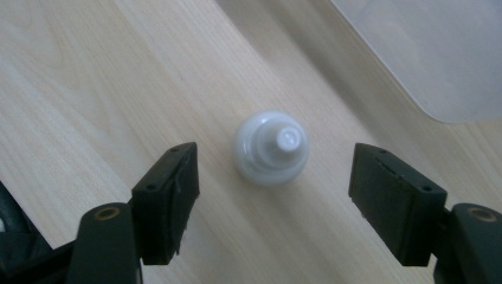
Tell me the distance from the viewpoint to the small white bottle. In centimetres, please. No need to be exact. about 15 cm
How much is the width of the small white bottle (centimetres)? No need to be exact. about 4 cm
